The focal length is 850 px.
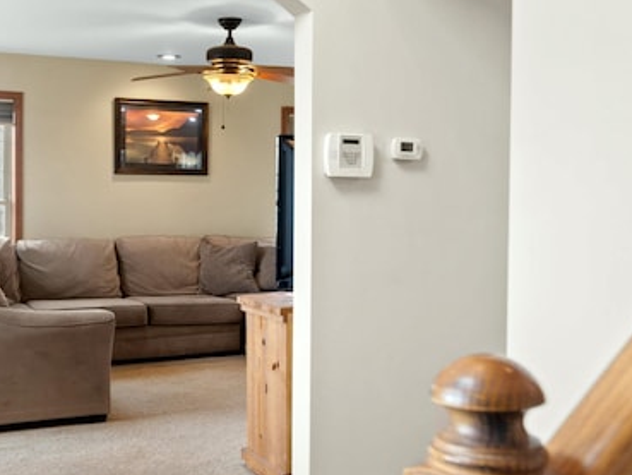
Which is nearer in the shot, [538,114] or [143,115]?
[538,114]

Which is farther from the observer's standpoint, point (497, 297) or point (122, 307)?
point (122, 307)

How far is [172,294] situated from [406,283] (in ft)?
12.3

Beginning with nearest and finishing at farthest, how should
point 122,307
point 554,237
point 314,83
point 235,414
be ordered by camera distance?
point 554,237
point 314,83
point 235,414
point 122,307

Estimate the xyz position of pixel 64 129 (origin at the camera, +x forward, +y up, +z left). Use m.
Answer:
(6.85, 0.89, 2.06)

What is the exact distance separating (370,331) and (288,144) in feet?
3.17

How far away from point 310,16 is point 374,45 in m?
0.29

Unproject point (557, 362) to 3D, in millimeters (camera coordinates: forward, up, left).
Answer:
(2193, -313, -600)

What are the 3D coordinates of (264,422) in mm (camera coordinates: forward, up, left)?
(3656, -795, 222)

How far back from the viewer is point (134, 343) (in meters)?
6.15

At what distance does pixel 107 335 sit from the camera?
14.7 ft

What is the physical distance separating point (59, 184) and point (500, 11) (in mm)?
4311

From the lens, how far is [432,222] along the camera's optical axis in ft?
11.4

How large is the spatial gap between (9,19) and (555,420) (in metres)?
4.65

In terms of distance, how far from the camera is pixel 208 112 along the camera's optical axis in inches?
294

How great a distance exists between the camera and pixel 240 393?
5290 mm

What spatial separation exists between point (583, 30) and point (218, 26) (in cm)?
401

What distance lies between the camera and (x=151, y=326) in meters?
6.23

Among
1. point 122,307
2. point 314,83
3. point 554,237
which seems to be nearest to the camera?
point 554,237

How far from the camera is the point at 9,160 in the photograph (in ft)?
22.1

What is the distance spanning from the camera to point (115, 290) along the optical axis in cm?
665

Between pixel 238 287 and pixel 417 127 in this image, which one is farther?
pixel 238 287

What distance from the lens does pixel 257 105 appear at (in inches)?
302
